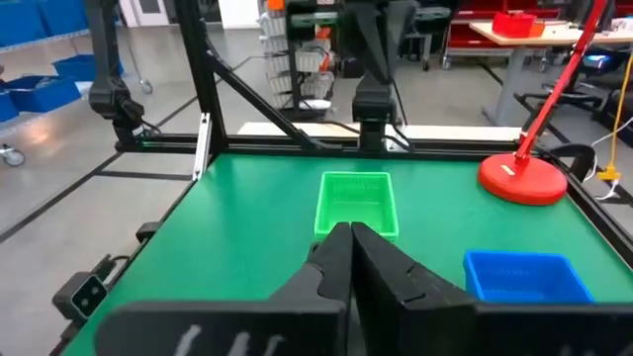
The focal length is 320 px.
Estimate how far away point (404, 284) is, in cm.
6.4
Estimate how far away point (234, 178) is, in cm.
67.5
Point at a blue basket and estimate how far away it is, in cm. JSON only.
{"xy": [510, 277], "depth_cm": 39.2}
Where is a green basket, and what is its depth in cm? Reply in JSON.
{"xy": [354, 193], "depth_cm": 55.7}
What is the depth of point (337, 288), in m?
0.062
